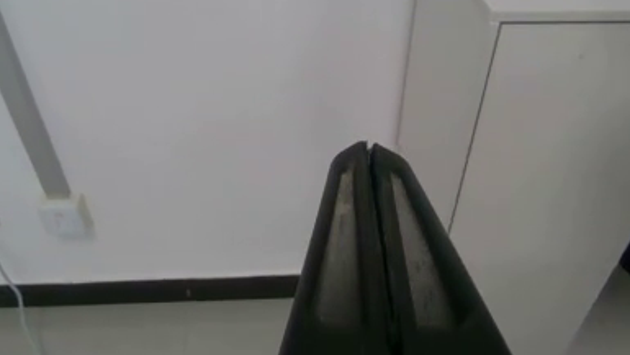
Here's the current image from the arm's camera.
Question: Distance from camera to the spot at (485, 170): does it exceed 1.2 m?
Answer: No

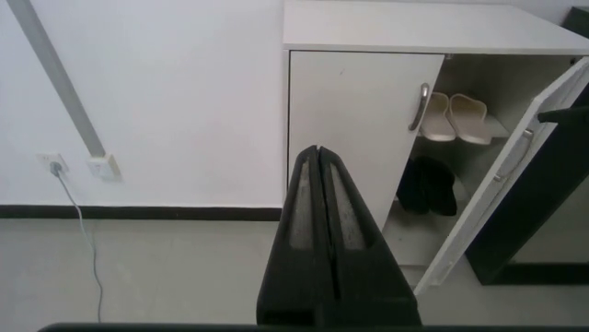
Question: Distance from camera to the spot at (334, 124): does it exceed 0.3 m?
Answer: Yes

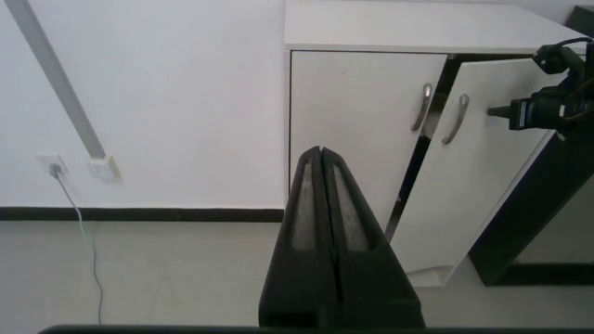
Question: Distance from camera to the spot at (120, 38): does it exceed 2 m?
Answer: No

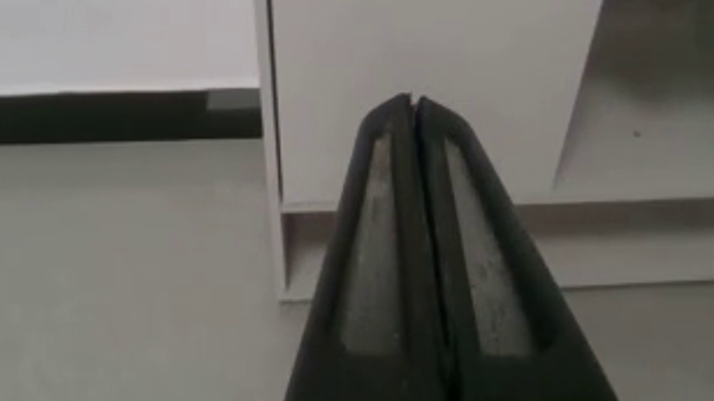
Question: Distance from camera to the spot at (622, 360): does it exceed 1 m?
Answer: No

